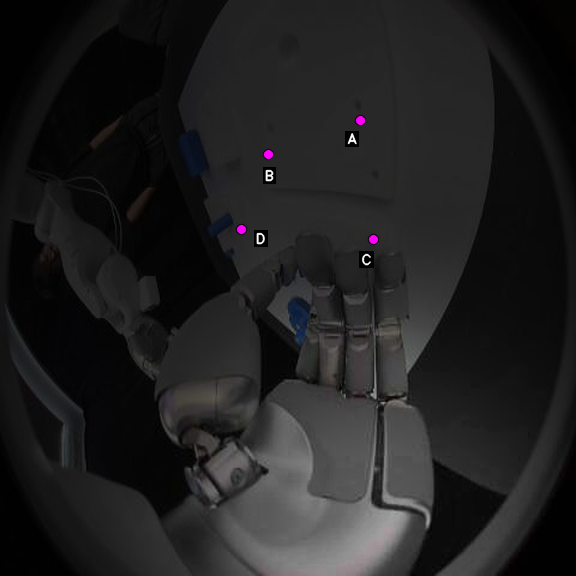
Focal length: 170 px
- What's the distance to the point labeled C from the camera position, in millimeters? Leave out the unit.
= 96
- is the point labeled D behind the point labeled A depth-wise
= yes
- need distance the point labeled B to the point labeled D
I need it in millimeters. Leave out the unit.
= 117
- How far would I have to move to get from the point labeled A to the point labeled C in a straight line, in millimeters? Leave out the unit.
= 57
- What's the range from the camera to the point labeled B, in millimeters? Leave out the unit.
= 117
